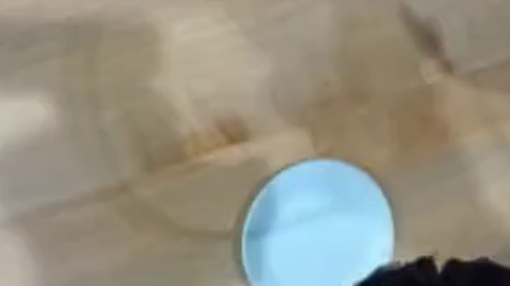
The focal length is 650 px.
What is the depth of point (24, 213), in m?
0.390
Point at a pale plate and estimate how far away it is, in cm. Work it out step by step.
Pixel: (317, 233)
Edge pixels: (245, 280), (379, 184)
Span in pixels = √((379 − 245)² + (280 − 184)²) = 165 px
True span ≈ 11.7 cm
Distance from the camera = focal length × true span ÷ span in pixels = 650 × 11.7 ÷ 165 = 46.1 cm
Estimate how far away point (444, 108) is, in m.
0.483
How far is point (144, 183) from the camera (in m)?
0.412
